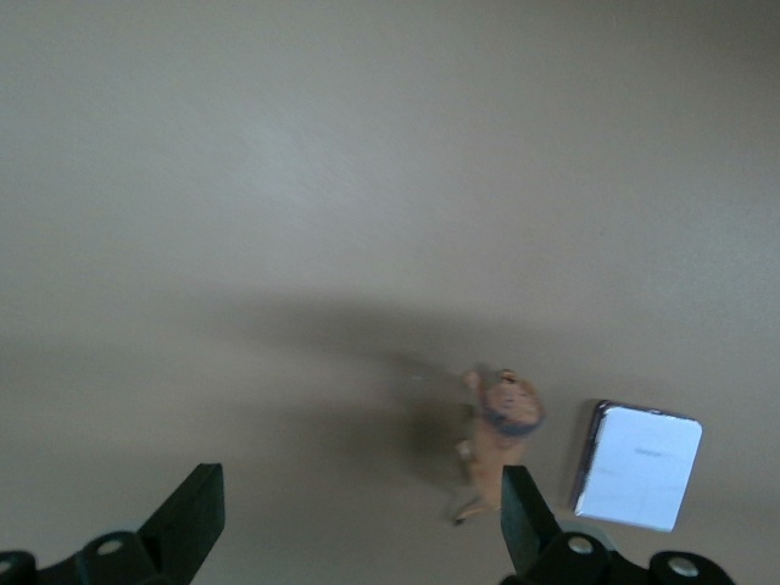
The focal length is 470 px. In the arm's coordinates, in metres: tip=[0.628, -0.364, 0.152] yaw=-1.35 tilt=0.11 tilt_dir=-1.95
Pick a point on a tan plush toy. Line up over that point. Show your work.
Tan plush toy: at (510, 413)
Going straight down, the gripper lands at: (356, 353)
Error right in the image ≈ 0.083 m
Error up in the image ≈ -0.018 m
Image right, in the arm's axes = (cos(yaw), sin(yaw)) = (cos(-1.35), sin(-1.35)) = (0.219, -0.976)
Image up, in the arm's axes = (-sin(yaw), cos(yaw)) = (0.976, 0.219)
Move = error right × image right + error up × image up = 0.083 × (0.219, -0.976) + (-0.018) × (0.976, 0.219) = (0.001, -0.085) m
Goal = tip + move = (0.628, -0.364) + (0.001, -0.085) = (0.629, -0.449) m
Distance to move = √(0.001² + (-0.085)²) = 0.085 m
Already lined up (within 0.02 m)? 0.085 ≥ 0.02, so no
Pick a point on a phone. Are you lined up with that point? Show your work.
Phone: at (635, 469)
Going straight down, the gripper lands at: (356, 353)
Error right in the image ≈ 0.199 m
Error up in the image ≈ -0.092 m
Image right, in the arm's axes = (cos(yaw), sin(yaw)) = (cos(-1.35), sin(-1.35)) = (0.219, -0.976)
Image up, in the arm's axes = (-sin(yaw), cos(yaw)) = (0.976, 0.219)
Move = error right × image right + error up × image up = 0.199 × (0.219, -0.976) + (-0.092) × (0.976, 0.219) = (-0.046, -0.214) m
Goal = tip + move = (0.628, -0.364) + (-0.046, -0.214) = (0.582, -0.578) m
Distance to move = √((-0.046)² + (-0.214)²) = 0.219 m
Lined up (within 0.02 m)? 0.219 ≥ 0.02, so no
